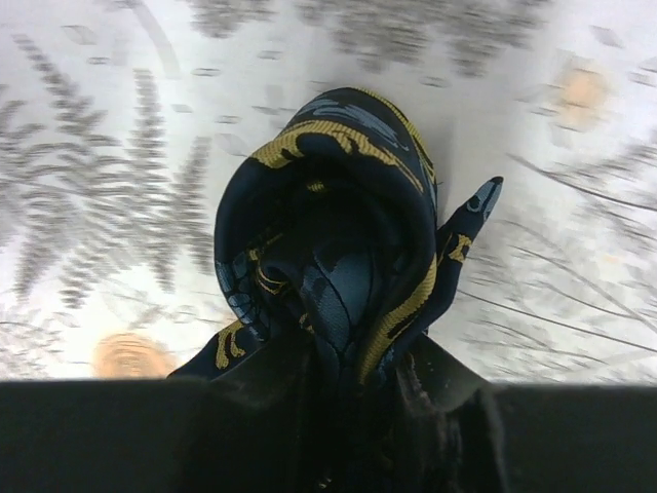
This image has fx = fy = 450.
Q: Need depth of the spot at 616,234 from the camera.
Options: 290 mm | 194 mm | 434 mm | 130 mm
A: 130 mm
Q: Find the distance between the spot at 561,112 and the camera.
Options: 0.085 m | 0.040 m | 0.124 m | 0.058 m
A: 0.124 m
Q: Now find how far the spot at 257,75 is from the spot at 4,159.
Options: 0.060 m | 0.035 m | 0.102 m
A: 0.102 m
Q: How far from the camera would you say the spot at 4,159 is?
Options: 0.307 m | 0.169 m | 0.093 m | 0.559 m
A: 0.169 m
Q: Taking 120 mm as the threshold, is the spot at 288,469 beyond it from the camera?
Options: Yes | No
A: No
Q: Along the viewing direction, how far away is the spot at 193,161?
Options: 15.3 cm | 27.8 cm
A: 15.3 cm
